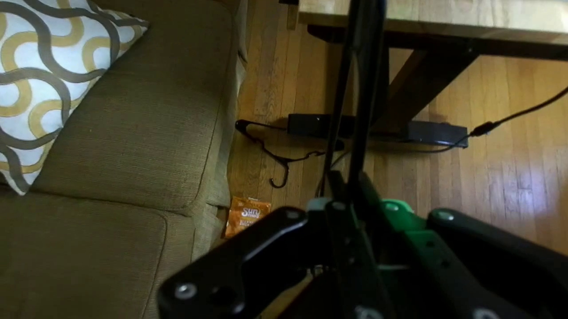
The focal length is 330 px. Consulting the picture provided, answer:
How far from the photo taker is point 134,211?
71.2 centimetres

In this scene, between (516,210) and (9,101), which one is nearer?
(9,101)

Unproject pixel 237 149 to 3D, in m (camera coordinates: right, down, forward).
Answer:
(-0.191, -0.040, 1.267)

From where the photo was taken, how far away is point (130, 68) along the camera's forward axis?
783 millimetres

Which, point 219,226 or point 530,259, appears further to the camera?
point 219,226

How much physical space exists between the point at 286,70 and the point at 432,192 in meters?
0.749

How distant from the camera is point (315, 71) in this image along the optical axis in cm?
133.5

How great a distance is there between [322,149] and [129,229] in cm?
75.9

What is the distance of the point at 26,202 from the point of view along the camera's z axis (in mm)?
717

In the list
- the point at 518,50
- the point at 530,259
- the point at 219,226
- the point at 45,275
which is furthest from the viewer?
the point at 219,226

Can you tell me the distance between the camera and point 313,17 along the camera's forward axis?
541 millimetres

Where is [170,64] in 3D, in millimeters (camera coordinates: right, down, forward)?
(-282, -232, 791)

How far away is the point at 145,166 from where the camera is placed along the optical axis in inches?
28.73

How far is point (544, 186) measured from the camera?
4.125 feet

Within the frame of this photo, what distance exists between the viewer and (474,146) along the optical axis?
4.253ft

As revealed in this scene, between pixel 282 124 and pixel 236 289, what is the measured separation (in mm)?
1208

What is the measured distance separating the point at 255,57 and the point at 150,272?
0.959 metres

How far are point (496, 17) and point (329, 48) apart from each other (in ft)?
2.866

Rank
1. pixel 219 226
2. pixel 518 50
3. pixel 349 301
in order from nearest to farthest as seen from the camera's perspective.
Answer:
pixel 349 301
pixel 518 50
pixel 219 226

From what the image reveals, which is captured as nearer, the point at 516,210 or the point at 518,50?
the point at 518,50

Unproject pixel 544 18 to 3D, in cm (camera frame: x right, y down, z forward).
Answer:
(42.4, -23.4, 53.7)

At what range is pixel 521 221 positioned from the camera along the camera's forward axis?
1.221 meters

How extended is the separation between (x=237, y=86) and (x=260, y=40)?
27.2 centimetres
